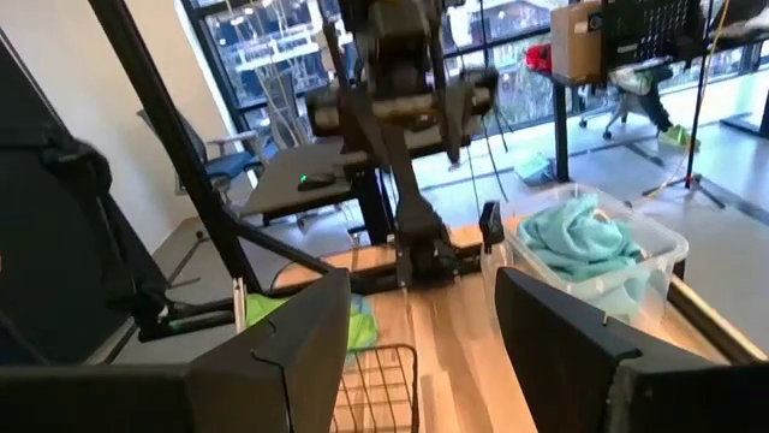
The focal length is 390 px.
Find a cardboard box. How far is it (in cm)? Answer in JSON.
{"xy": [574, 19], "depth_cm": 206.1}
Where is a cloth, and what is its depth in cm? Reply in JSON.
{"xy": [260, 304], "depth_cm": 78.2}
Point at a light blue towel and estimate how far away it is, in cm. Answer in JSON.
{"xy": [585, 245], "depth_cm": 55.0}
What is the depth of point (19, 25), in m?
2.21
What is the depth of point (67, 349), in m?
2.11
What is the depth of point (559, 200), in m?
0.67
